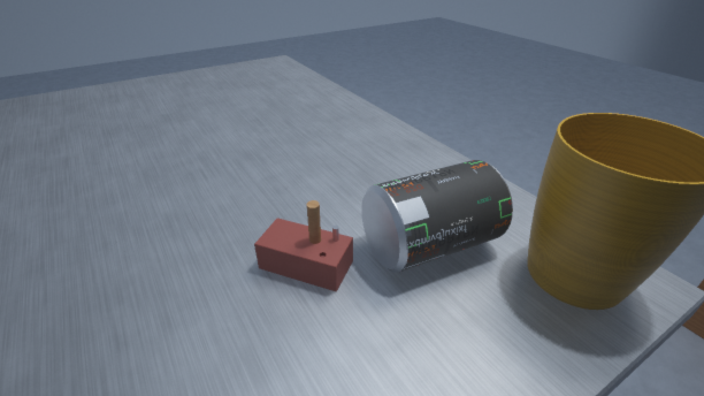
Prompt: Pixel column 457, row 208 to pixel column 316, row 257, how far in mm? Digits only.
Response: 116

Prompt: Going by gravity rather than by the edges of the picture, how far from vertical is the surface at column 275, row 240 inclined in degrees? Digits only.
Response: 90

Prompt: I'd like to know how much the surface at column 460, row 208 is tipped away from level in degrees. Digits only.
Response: 50

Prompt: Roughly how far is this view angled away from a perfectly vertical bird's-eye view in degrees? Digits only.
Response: 55

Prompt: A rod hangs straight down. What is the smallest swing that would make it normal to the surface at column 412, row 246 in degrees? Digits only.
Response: 78

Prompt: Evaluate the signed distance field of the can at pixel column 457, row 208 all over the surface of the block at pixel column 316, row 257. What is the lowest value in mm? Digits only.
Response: 18

